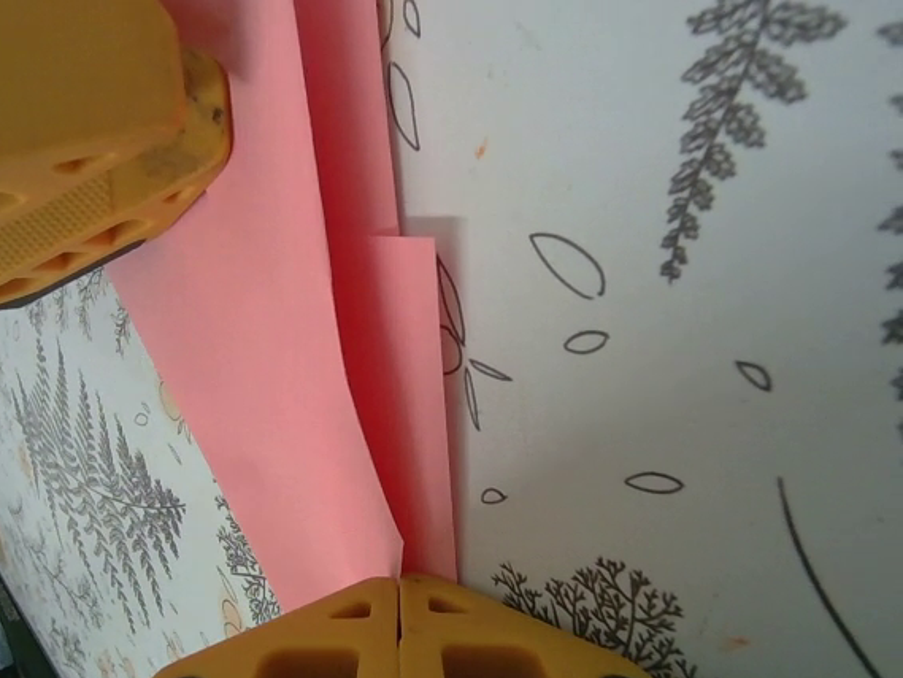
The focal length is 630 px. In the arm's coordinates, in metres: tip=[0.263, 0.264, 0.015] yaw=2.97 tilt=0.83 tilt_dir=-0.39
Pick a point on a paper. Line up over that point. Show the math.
Paper: pixel (227, 297)
Where the gripper would land: (412, 600)
Offset right in the picture: about -0.040 m
Offset up in the picture: about 0.043 m
Picture right, in the arm's axes = (cos(yaw), sin(yaw)) = (cos(2.97), sin(2.97)) = (-0.985, 0.171)
Picture up, in the arm's axes = (-sin(yaw), cos(yaw)) = (-0.171, -0.985)
Move = offset right * picture right + offset up * picture up = -0.040 * (-0.985, 0.171) + 0.043 * (-0.171, -0.985) = (0.032, -0.049) m
Goal = tip + move = (0.263, 0.264) + (0.032, -0.049) = (0.295, 0.215) m
Distance to move = sqrt(0.032^2 + (-0.049)^2) = 0.059 m
Already lined up (within 0.02 m)? 0.059 >= 0.02, so no
